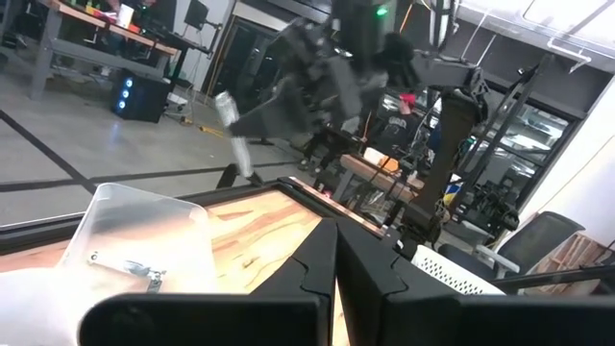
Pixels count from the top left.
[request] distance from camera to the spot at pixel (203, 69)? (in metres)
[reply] 4.95 meters.
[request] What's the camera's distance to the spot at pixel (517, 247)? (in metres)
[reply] 2.04 meters.
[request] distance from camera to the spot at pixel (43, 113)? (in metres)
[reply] 2.66 meters.
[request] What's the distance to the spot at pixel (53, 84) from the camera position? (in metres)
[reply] 3.40 meters.
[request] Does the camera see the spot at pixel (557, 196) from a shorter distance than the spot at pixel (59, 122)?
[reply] Nope.
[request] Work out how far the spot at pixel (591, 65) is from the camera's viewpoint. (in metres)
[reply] 3.48 meters.
